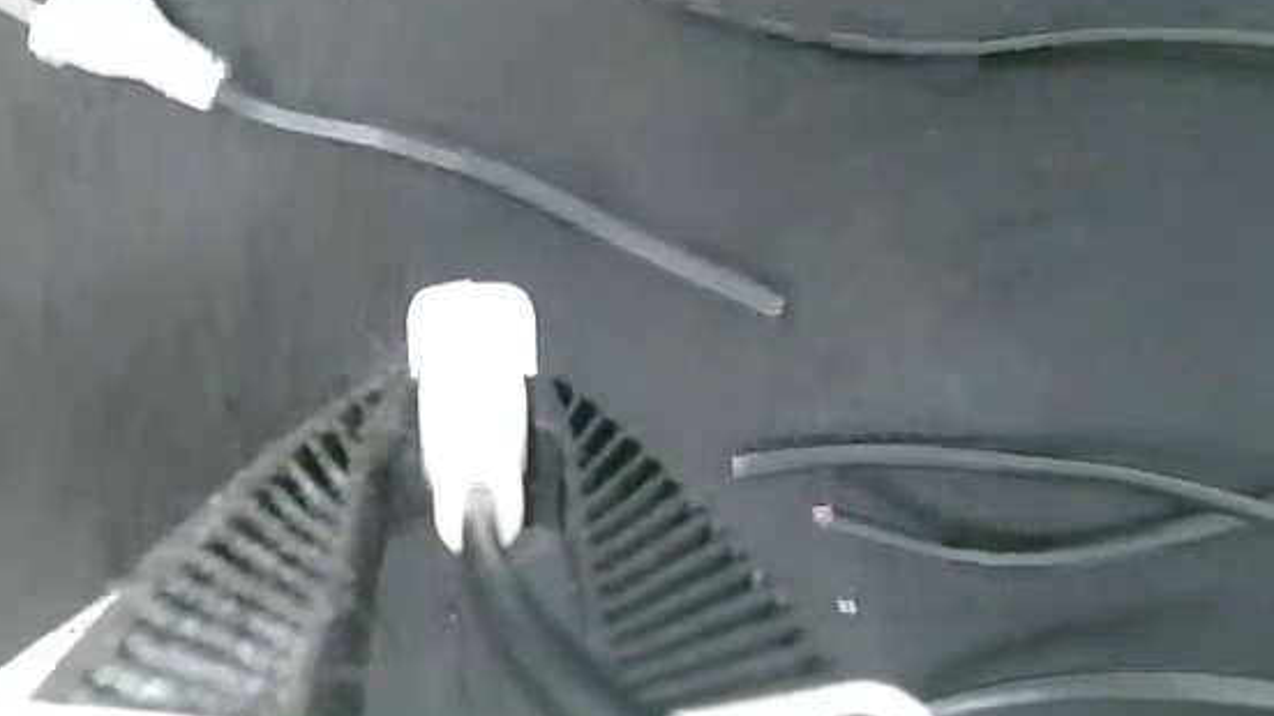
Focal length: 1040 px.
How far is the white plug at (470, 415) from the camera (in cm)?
12.4
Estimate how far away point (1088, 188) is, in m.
0.21
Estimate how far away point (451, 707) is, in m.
0.22
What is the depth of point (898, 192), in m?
0.21
